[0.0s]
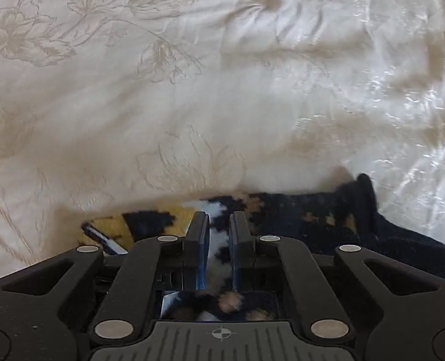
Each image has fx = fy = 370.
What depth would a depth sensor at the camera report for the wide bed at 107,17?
~0.255 metres.
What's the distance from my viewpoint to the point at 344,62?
~0.317 metres.
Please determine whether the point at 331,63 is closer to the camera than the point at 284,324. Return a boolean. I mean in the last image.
False
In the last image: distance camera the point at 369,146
~0.273 metres.
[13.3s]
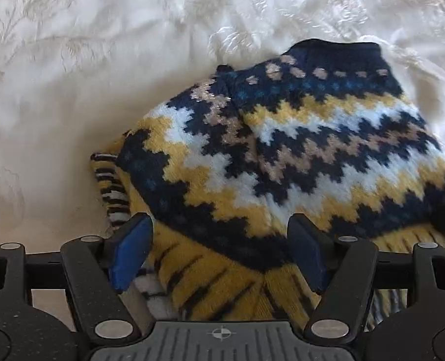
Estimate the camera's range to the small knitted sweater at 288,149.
~0.198 metres.
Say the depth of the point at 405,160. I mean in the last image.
~0.205 metres.
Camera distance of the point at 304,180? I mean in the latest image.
~0.189 metres.
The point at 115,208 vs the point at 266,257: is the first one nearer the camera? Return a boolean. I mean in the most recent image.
False
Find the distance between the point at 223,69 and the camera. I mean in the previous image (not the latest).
~0.262 metres.
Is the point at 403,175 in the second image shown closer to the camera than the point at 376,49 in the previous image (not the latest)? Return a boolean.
True
